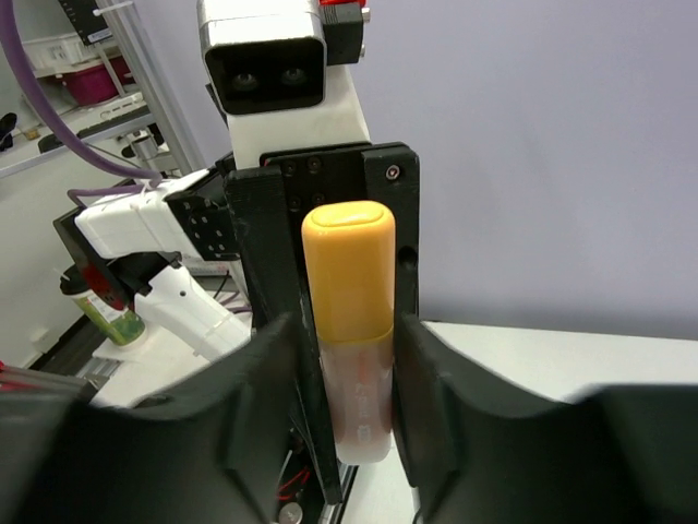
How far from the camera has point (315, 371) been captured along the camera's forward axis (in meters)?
0.156

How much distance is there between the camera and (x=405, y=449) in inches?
4.87

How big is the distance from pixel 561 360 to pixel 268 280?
565mm

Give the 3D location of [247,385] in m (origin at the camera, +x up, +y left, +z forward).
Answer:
(-0.024, 0.019, 0.082)

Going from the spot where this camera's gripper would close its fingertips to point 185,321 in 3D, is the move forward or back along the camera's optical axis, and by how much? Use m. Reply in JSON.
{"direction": "forward", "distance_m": 0.327}

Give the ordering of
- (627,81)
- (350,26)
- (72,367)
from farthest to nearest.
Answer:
(72,367)
(627,81)
(350,26)

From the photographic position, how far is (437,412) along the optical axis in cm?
7.5

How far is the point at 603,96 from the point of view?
18.04 inches

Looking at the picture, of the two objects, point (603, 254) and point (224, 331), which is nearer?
point (224, 331)

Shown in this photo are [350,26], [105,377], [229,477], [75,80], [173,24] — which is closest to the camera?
[229,477]

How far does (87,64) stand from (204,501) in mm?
2931

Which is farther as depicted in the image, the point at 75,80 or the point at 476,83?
the point at 75,80

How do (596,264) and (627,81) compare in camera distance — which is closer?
(627,81)

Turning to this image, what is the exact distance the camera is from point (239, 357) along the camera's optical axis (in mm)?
99

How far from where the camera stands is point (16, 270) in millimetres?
2161

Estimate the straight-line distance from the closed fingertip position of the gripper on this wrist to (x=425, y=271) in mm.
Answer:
560

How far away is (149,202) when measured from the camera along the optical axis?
0.348m

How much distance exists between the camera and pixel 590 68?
445 mm

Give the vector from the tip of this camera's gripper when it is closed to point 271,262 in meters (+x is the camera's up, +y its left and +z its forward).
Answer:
(0.020, 0.028, 0.013)

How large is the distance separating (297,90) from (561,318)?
0.632 meters

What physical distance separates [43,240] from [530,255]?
8.225ft

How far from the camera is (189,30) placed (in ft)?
1.840

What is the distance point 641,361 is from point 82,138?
0.912 meters

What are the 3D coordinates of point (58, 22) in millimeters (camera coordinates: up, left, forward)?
(1341, 1618, 2396)

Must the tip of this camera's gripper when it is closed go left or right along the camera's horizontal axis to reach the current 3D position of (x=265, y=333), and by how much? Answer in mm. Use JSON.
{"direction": "left", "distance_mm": 22}

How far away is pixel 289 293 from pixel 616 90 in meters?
0.464

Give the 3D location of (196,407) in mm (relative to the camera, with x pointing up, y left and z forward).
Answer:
(-23, 23, 66)
